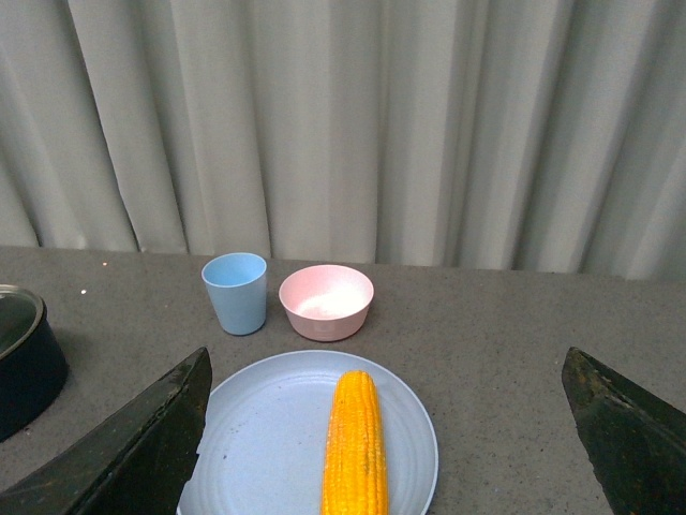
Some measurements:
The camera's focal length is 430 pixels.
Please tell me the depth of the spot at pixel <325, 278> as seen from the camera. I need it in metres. 0.592 metres or so.
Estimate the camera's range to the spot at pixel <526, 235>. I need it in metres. Roughly 0.684 metres.
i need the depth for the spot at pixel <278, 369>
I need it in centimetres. Approximately 45.5 centimetres.
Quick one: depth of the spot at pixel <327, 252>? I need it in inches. Somewhere near 27.1 inches.
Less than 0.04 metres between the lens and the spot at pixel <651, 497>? No.
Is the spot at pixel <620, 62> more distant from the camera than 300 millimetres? Yes.
